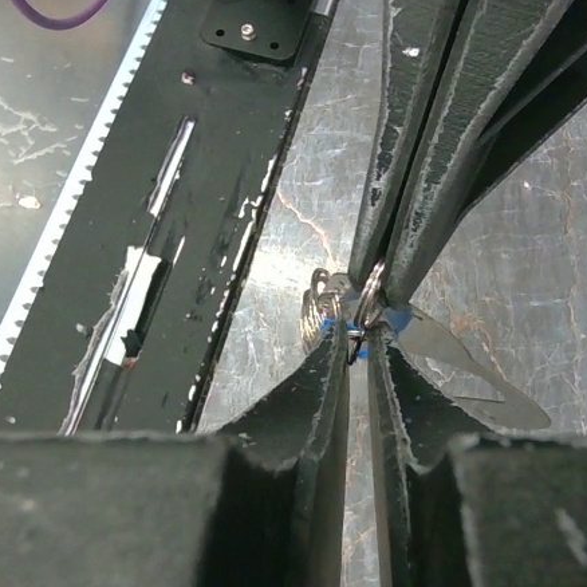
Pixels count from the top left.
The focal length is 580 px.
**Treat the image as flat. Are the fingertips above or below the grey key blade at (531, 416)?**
above

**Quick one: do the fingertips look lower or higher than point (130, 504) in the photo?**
higher

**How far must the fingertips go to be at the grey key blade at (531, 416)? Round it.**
around 23 centimetres

